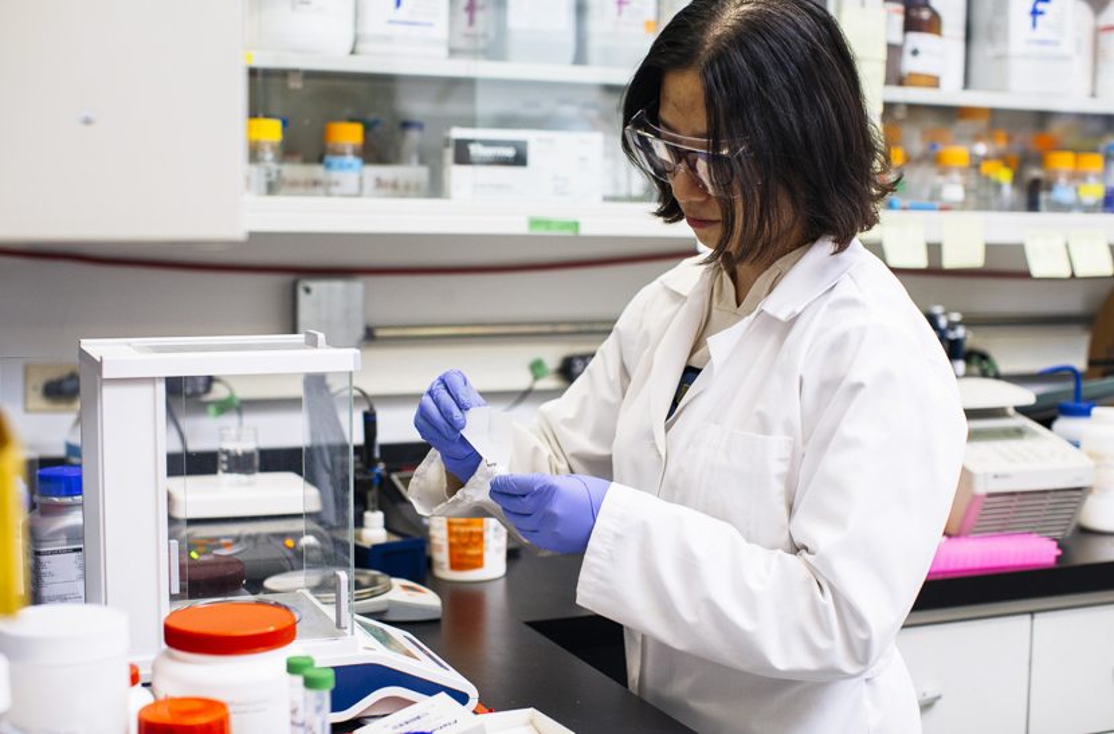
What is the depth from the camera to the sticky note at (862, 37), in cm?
192.0
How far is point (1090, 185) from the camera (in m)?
2.215
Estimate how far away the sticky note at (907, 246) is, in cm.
197.2
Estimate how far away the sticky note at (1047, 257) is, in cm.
209.2
